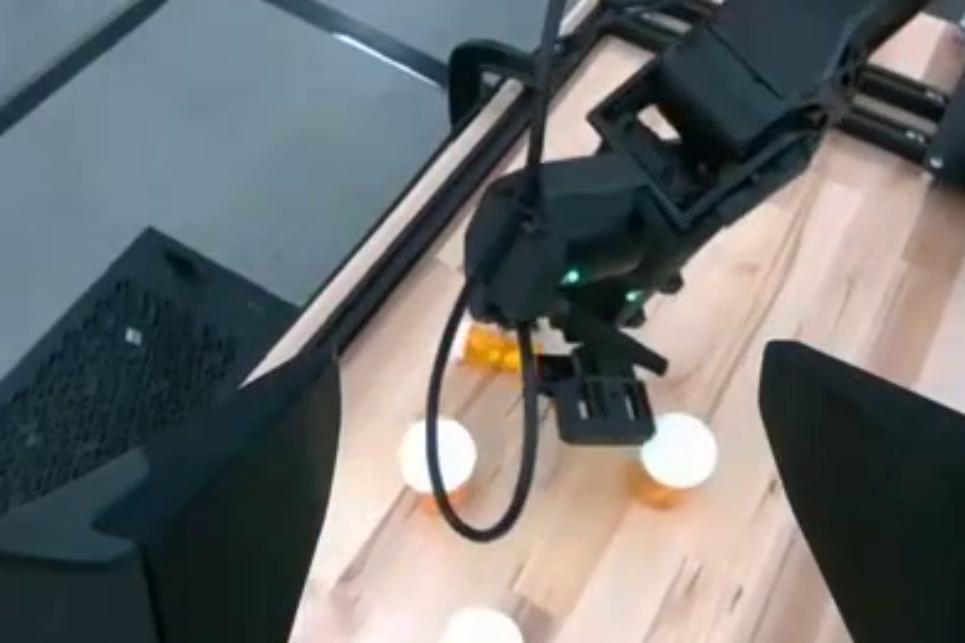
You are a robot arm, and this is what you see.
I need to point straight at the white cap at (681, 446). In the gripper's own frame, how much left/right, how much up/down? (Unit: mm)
113 mm to the right / 222 mm down
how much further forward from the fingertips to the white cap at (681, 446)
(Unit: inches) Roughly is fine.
Around 12 in
